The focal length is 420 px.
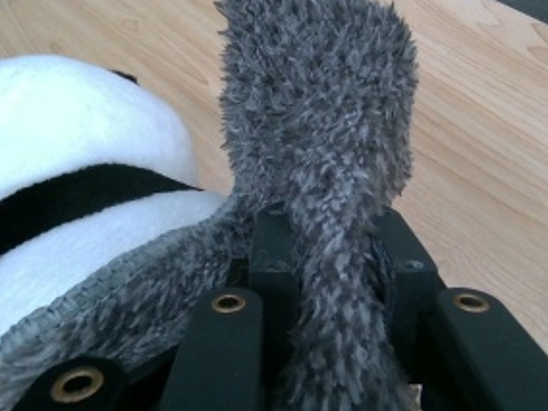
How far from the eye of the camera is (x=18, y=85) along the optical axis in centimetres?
17.6

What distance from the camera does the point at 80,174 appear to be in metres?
0.16

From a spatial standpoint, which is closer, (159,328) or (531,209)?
(159,328)

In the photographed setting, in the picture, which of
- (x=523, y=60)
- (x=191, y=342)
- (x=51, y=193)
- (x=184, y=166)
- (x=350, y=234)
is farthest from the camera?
(x=523, y=60)

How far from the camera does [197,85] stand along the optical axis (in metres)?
0.31

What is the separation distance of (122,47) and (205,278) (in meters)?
0.30

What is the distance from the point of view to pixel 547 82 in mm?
261

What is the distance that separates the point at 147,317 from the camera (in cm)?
9.4

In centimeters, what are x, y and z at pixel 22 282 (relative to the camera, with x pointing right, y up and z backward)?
(-7.7, -2.4, -13.0)

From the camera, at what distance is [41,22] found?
0.37m

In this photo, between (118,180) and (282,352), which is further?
(118,180)

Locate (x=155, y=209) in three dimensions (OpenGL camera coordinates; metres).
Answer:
(-0.042, -0.001, -0.149)

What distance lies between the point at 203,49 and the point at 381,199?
0.27m

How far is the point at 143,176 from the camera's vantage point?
169 mm

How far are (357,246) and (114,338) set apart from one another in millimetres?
56

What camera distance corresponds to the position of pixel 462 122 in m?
0.26

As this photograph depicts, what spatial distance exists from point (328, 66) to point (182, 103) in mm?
214

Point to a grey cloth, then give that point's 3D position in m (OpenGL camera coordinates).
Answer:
(317, 134), at (0.010, 0.017, -0.099)
